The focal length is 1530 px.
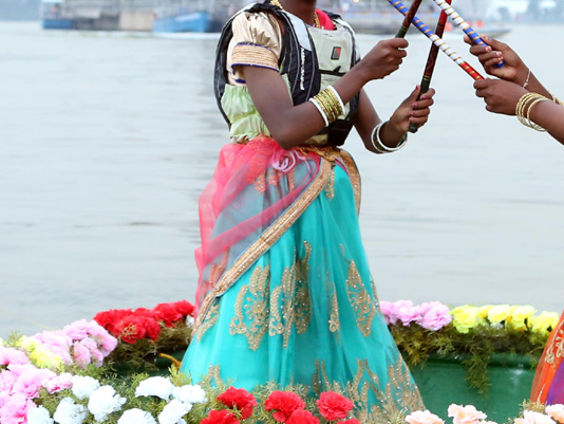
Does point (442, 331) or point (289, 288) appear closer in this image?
point (289, 288)

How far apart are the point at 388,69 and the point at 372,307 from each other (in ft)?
2.32

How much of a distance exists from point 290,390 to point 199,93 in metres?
25.9

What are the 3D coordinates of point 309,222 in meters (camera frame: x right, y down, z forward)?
(0.08, 0.03, 4.10)

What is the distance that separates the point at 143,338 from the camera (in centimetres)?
490

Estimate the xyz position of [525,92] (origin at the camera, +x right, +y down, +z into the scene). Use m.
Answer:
(0.63, -0.31, 3.92)

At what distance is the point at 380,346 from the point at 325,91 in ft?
2.55

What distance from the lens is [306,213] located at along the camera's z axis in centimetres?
410

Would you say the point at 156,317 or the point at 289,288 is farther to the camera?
the point at 156,317

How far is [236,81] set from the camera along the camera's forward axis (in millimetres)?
4069

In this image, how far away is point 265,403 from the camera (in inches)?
147

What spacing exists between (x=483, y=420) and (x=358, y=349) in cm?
59

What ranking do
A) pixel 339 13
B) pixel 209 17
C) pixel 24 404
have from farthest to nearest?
pixel 209 17 > pixel 339 13 > pixel 24 404

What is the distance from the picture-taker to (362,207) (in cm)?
1302

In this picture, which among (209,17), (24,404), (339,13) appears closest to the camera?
(24,404)

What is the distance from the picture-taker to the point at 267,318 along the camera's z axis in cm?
405

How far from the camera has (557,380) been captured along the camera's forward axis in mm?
4057

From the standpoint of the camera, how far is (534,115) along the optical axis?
3.84 m

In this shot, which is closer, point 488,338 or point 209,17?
point 488,338

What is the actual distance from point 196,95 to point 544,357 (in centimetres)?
2502

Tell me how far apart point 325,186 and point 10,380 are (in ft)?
3.20

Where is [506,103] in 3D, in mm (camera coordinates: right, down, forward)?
(576, -279, 3911)

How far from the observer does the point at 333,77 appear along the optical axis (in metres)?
4.10
